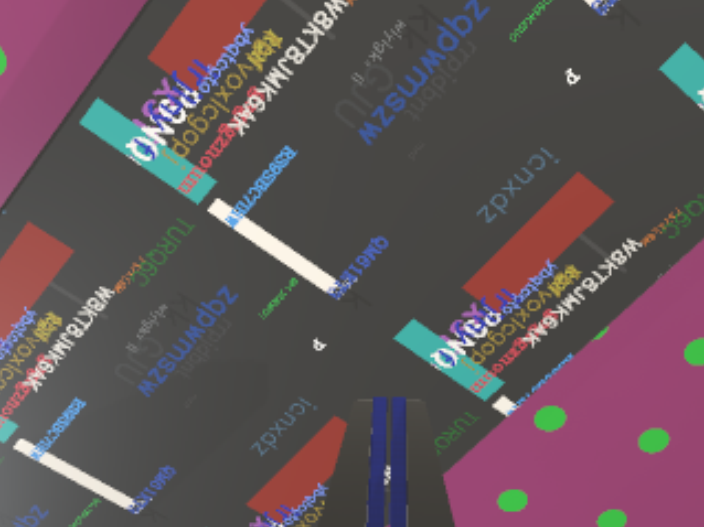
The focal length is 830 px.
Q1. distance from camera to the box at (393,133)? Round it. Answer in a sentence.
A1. The distance between the lens and the box at (393,133) is 15cm.

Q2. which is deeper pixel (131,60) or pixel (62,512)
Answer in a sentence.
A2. Between pixel (131,60) and pixel (62,512), the greater distance from the camera belongs to pixel (62,512).

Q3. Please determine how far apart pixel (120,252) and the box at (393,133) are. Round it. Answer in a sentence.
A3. Measured point to point, pixel (120,252) and the box at (393,133) are 6cm apart.

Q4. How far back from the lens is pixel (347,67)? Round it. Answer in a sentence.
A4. In camera coordinates, pixel (347,67) has a depth of 15cm.

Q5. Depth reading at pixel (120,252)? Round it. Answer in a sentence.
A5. Looking through the camera, pixel (120,252) is about 17cm away.

